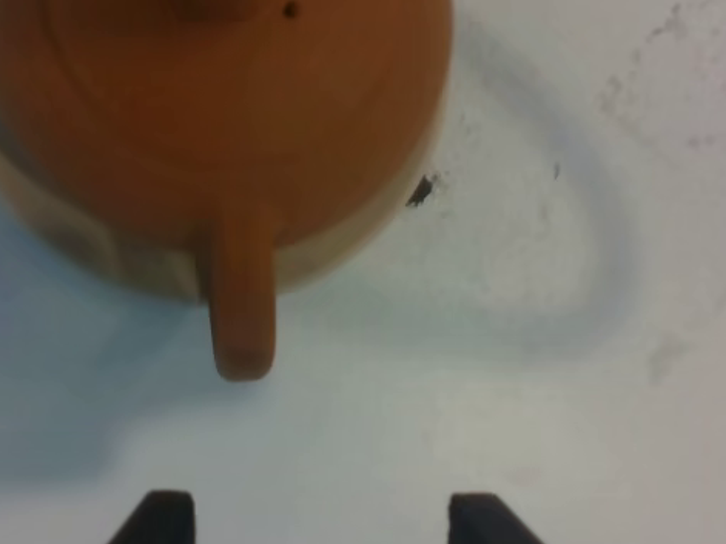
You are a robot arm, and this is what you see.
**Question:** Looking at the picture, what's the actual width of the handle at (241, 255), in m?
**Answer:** 0.012 metres

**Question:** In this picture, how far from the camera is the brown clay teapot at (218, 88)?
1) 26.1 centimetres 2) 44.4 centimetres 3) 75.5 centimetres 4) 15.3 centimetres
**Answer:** 4)

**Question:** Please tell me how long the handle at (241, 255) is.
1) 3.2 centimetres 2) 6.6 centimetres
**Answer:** 1)

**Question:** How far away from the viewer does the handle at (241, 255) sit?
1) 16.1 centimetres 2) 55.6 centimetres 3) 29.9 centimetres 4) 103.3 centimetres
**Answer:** 1)

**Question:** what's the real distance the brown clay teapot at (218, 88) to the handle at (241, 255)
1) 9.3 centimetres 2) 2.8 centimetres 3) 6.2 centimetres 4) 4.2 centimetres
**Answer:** 2)

